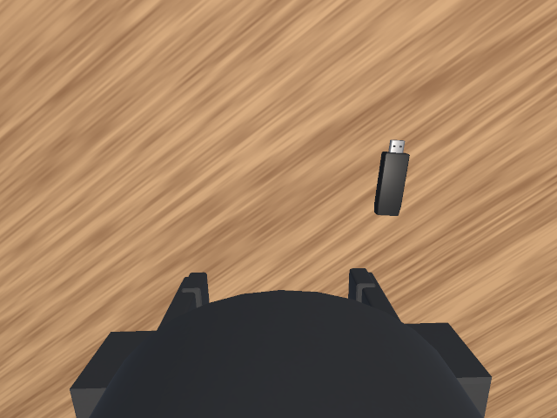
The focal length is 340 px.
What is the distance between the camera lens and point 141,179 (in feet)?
0.642

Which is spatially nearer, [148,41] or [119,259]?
[148,41]

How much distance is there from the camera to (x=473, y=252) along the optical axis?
0.708ft

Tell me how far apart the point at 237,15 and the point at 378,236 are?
14.6 centimetres

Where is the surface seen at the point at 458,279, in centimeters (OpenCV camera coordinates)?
(11.5, 4.5, 22.0)

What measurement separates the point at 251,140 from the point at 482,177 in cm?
13.7

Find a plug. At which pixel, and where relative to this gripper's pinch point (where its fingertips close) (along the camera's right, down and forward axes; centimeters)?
(391,179), offset (6.3, -5.1, 4.5)

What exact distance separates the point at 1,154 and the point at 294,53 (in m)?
0.169

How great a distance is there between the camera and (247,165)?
0.641 ft

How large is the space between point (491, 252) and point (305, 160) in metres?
0.132

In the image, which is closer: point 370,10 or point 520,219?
point 370,10

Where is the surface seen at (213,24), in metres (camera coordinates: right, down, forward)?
(-0.033, -0.094, 0.175)

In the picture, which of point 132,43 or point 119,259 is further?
point 119,259

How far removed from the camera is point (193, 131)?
189 mm

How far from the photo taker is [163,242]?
206mm

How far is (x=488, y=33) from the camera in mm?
181

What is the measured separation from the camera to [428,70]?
0.606 ft

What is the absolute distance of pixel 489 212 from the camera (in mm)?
208
